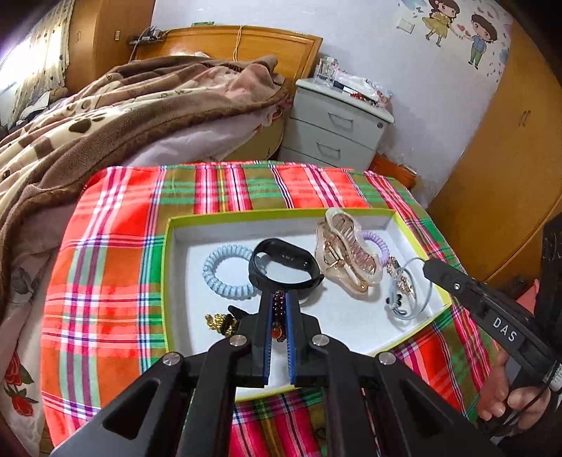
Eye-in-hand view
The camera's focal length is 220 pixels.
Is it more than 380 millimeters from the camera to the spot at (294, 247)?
No
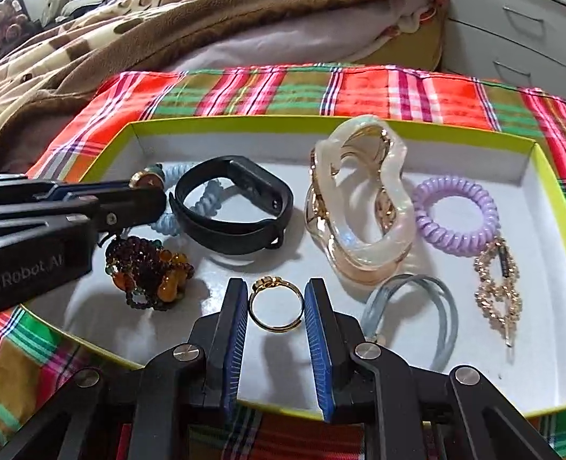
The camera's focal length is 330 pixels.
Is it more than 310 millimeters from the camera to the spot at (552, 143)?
No
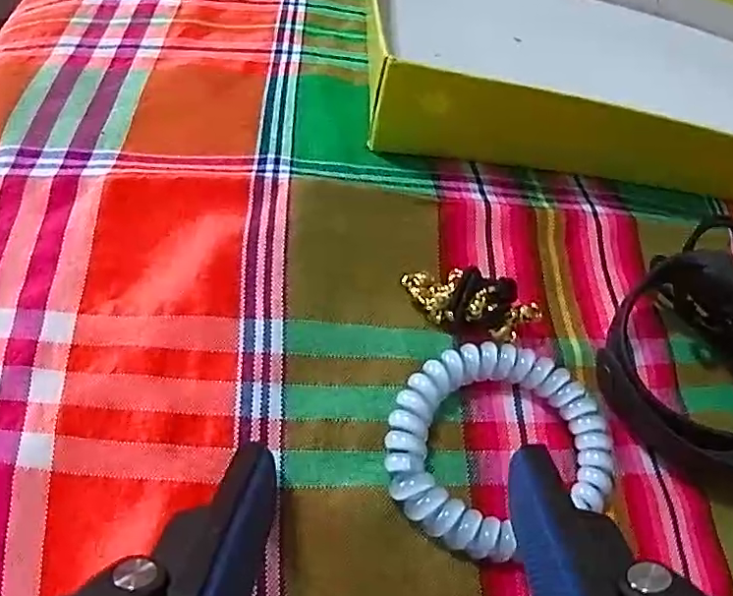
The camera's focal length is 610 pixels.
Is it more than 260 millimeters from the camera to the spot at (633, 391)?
No
